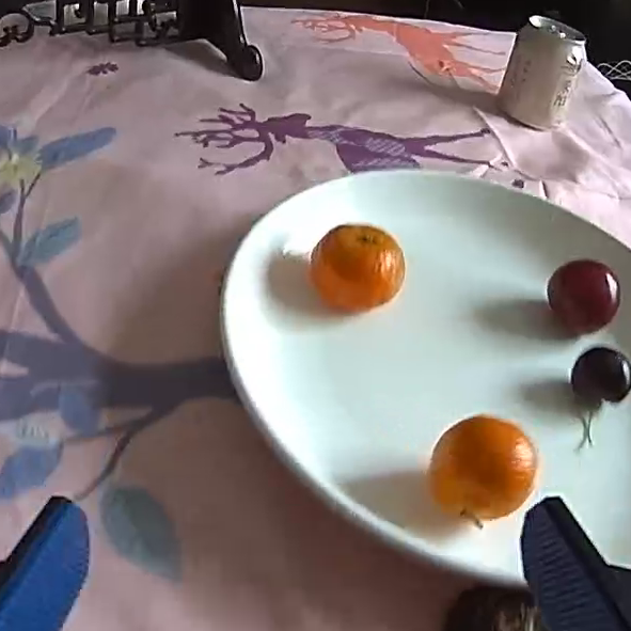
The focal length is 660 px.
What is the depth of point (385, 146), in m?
0.453
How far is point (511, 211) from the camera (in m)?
0.376
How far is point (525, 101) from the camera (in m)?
0.520
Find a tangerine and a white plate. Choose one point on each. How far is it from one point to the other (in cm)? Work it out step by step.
Tangerine: at (352, 264), depth ≈ 30.3 cm
White plate: at (352, 398), depth ≈ 28.4 cm
Offset across the image ≈ 6.0 cm
Depth offset = 30.3 - 28.4 = 1.9 cm
Straight-line distance = sqrt(offset across the image^2 + depth offset^2) = sqrt(6.0^2 + 1.9^2) = 6.3 cm
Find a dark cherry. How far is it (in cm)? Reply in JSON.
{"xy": [583, 293], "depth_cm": 31.3}
